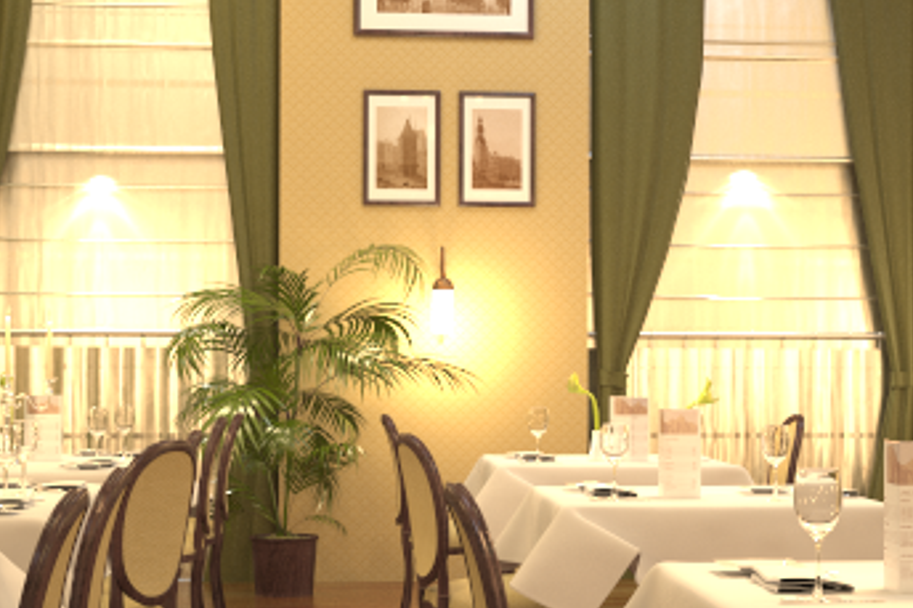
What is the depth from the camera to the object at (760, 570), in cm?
464.0
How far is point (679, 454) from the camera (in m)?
7.253
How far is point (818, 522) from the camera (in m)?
4.128
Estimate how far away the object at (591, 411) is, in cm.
1007.9
